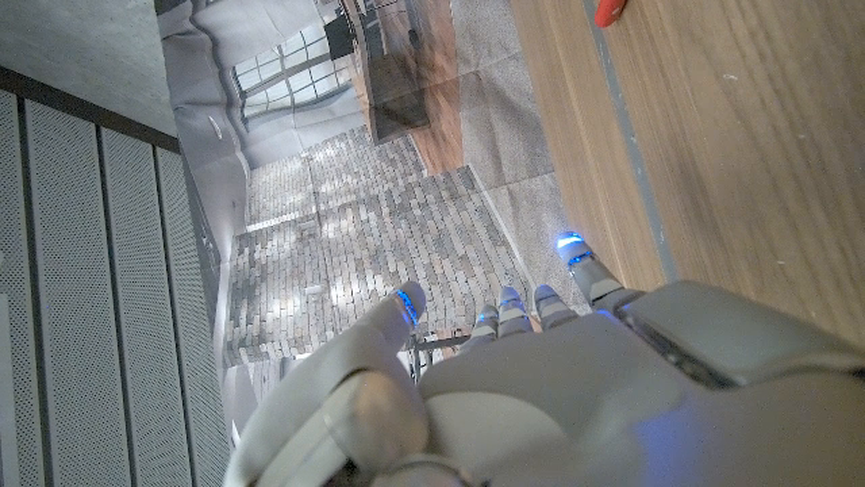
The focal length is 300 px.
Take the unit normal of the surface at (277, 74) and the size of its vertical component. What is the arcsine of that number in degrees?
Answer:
Roughly 1 deg.
